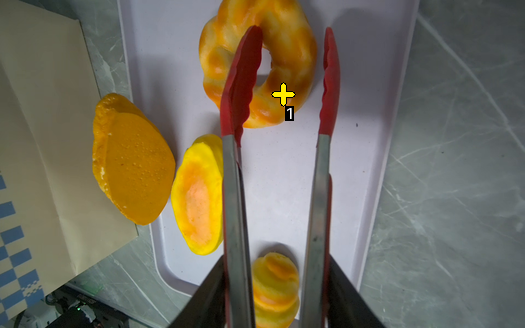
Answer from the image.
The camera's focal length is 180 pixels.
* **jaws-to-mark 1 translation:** 10 mm to the right, 64 mm up and 93 mm forward
